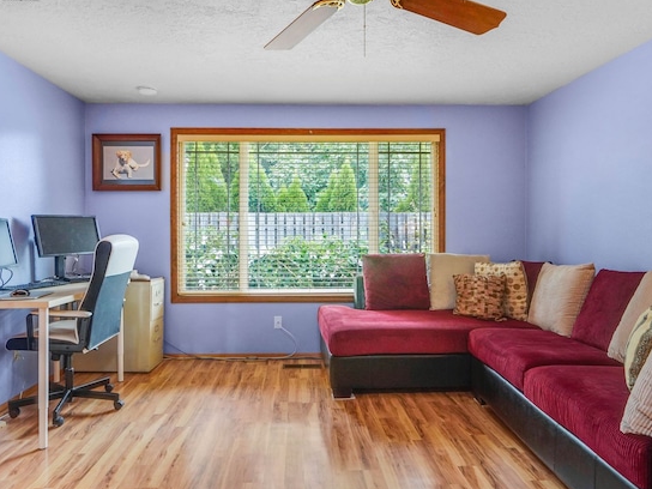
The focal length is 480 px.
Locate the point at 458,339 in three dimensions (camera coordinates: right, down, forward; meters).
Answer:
(0.97, 0.70, 3.55)

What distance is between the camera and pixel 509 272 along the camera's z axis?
398cm

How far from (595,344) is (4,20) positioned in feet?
13.3

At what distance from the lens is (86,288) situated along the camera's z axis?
3.12 metres

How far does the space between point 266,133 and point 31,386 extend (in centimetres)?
291

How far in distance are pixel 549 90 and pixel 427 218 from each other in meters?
1.55

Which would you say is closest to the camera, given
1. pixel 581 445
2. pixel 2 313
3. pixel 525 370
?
pixel 581 445

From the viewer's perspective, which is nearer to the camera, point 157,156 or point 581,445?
point 581,445

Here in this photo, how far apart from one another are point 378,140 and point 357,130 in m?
0.22

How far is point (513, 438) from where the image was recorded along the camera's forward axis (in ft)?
9.25

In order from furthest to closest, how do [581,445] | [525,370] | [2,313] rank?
[2,313] > [525,370] > [581,445]

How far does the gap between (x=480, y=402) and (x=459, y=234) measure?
5.94 feet

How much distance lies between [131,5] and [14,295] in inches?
69.9

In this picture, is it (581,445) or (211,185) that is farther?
(211,185)

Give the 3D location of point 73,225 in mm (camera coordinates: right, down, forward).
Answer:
(-2048, -151, 3837)

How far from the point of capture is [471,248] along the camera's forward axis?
15.6ft

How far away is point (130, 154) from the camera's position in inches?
178

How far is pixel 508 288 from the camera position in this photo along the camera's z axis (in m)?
3.95

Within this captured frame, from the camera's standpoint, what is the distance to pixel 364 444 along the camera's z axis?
2.70 metres

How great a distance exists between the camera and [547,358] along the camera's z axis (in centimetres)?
273

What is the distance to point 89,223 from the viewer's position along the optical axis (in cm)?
404

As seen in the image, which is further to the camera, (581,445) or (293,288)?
(293,288)

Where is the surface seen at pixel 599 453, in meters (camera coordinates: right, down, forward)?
(1.06, 0.81, 1.89)
